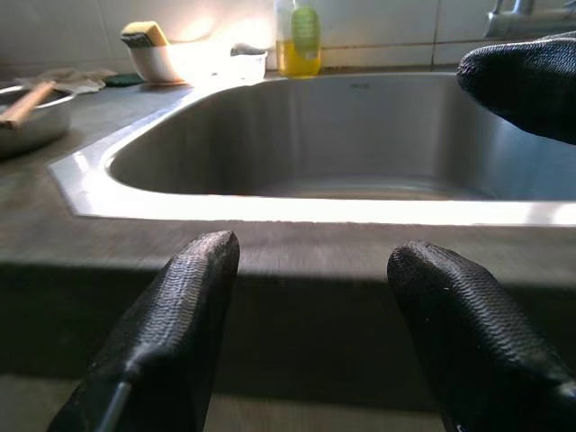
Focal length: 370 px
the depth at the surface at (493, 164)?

518mm

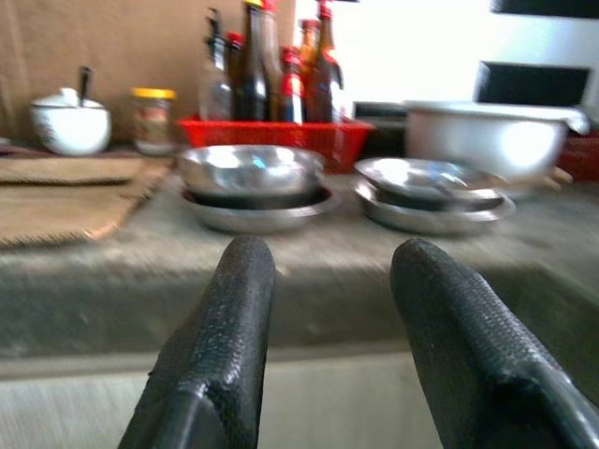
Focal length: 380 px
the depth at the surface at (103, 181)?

492mm

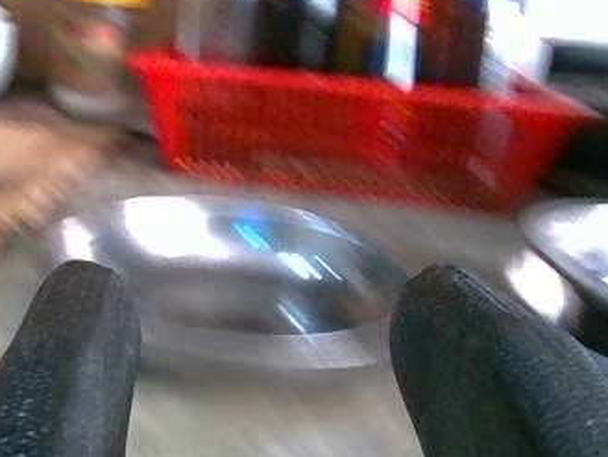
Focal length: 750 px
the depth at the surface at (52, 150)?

524mm

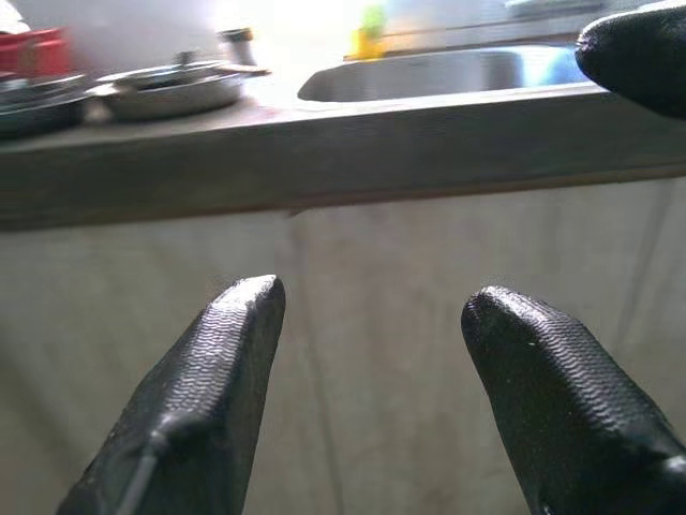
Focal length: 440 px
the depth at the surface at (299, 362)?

581mm

